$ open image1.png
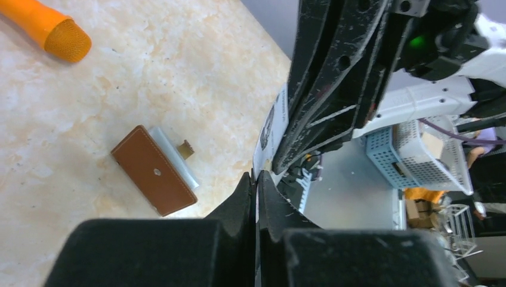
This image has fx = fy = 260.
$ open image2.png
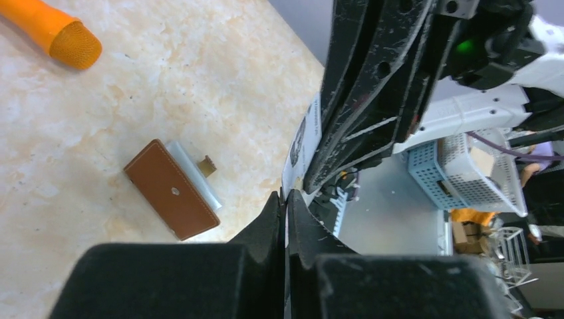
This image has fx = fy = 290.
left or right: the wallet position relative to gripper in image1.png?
left
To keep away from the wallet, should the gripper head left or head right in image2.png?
right
